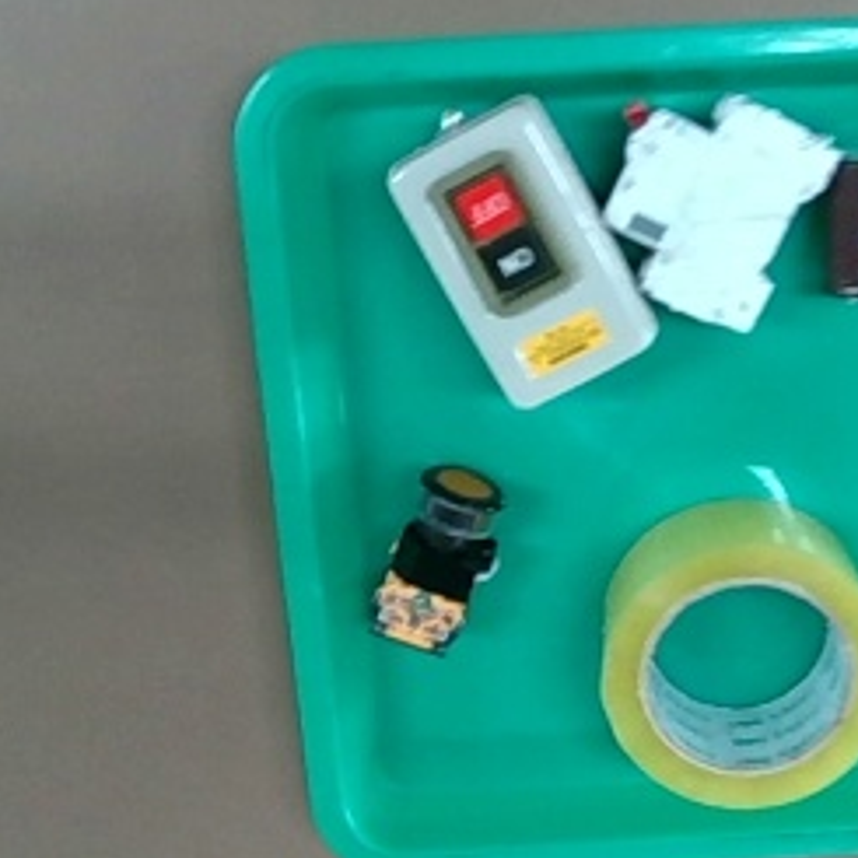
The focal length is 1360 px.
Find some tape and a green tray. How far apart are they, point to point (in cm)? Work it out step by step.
Tape: pixel (779, 751), depth ≈ 53.1 cm
Green tray: pixel (467, 761), depth ≈ 56.9 cm
Difference across the image ≈ 12.7 cm
Depth difference = 56.9 - 53.1 = 3.8 cm
Total distance = √(difference across the image² + depth difference²) = √(12.7² + 3.8²) = 13.3 cm
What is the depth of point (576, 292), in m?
0.471
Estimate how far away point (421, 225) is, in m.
0.462
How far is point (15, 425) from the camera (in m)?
0.528
